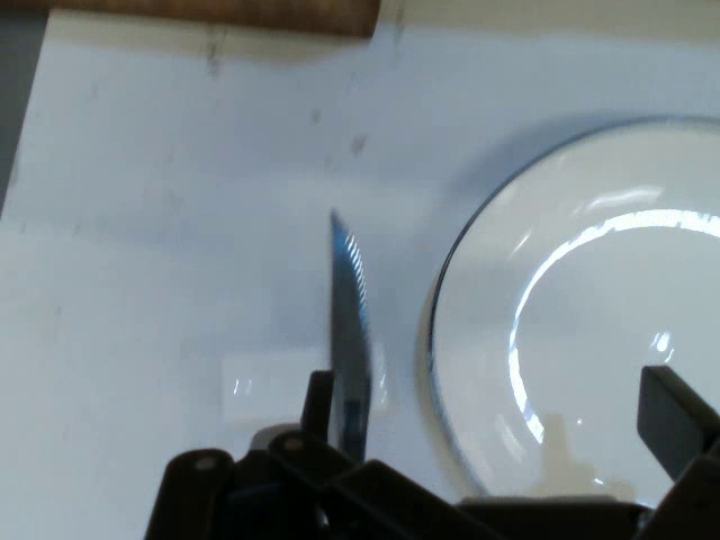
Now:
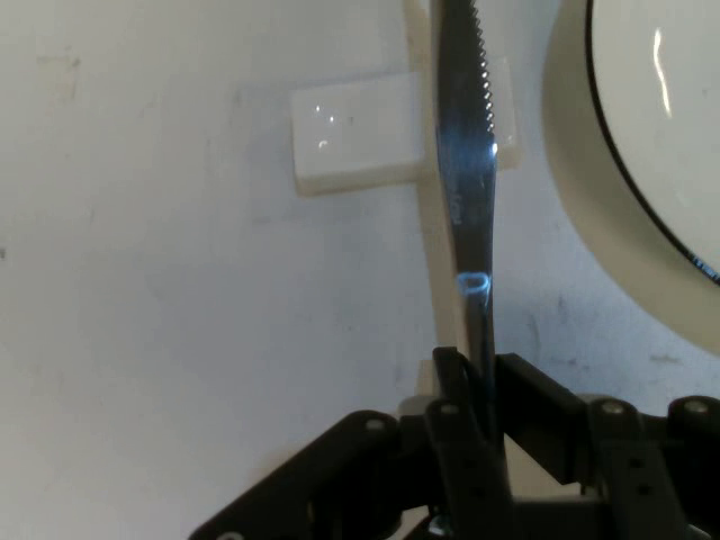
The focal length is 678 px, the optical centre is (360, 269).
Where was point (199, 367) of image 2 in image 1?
out of view
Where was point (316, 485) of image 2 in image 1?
on the gripper
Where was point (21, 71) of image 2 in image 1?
[9, 327]
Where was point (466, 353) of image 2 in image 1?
out of view
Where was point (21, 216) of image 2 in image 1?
[3, 452]
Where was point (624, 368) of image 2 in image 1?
out of view
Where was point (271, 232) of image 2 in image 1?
hidden
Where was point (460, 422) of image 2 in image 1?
on the gripper
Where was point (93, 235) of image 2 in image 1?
[59, 471]
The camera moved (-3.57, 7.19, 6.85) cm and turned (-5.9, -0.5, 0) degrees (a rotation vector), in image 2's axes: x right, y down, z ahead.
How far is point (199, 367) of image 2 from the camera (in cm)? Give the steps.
In image 1: out of view, so can't triangulate
Depth by eye ≈ 23.7 cm
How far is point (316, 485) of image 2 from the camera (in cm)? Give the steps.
In image 1: it moves with the camera, so can't triangulate
Depth by eye ≈ 11.3 cm
